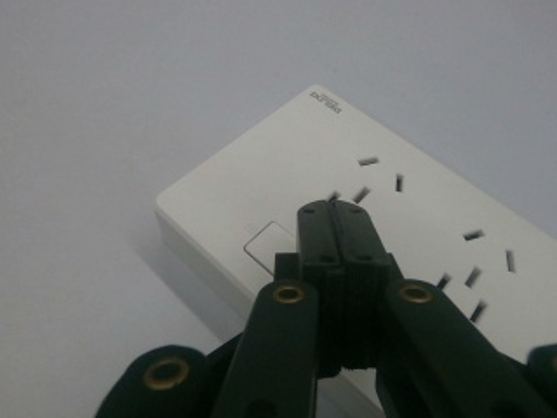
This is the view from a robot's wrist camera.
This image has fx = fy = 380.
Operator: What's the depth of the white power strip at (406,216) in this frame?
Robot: ~13.2 cm.
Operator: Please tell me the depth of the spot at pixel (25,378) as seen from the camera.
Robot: ~11.6 cm.
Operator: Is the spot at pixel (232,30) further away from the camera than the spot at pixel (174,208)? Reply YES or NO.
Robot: YES.
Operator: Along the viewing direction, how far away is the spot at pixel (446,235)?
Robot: ~12.9 cm.
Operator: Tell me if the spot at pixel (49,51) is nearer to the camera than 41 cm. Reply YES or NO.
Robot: YES.
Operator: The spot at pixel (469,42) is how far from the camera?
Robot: ~23.2 cm.
